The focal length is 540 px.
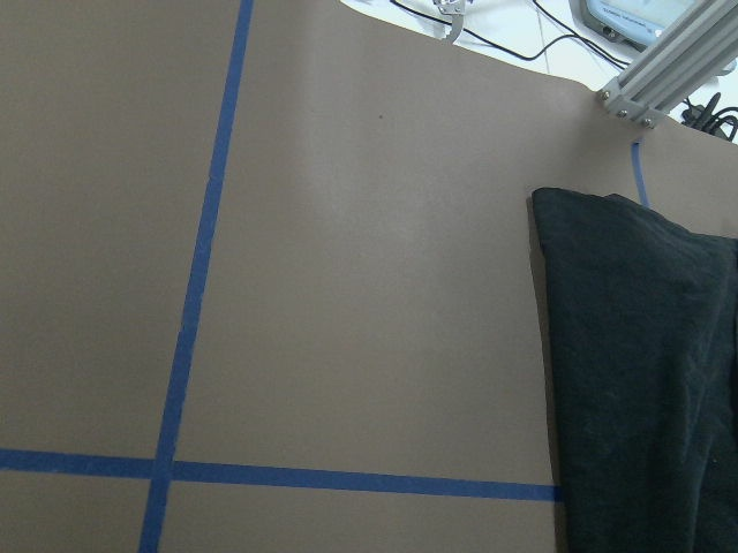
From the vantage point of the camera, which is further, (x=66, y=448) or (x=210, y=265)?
(x=210, y=265)

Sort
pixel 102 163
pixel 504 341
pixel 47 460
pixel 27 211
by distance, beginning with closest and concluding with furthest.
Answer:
pixel 47 460 < pixel 27 211 < pixel 102 163 < pixel 504 341

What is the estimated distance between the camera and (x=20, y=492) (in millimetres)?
260

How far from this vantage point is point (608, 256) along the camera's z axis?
466 millimetres

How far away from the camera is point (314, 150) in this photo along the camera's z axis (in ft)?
1.33

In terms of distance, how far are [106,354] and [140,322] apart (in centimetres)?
2.5

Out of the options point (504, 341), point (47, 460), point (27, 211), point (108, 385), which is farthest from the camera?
point (504, 341)

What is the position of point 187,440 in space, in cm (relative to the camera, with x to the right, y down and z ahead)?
(-10.0, 8.9, 29.5)

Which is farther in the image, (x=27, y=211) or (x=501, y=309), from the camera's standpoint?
(x=501, y=309)

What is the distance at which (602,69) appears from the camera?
0.80 m

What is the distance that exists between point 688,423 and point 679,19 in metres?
0.35

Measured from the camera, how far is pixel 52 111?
34.5cm

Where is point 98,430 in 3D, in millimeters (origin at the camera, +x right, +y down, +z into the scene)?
(-143, 79, 282)

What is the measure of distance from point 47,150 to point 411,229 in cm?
24.8

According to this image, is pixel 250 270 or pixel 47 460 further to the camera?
pixel 250 270

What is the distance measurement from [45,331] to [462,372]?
10.16 inches

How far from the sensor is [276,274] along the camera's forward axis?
35.4cm

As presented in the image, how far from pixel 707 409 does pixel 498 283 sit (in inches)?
7.85

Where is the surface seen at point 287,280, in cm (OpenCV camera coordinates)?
(-5.4, 0.1, 35.6)

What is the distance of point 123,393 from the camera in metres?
0.29

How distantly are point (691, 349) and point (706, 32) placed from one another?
10.92 inches

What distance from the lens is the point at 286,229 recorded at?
0.37m

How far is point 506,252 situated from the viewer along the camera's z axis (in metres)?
0.43
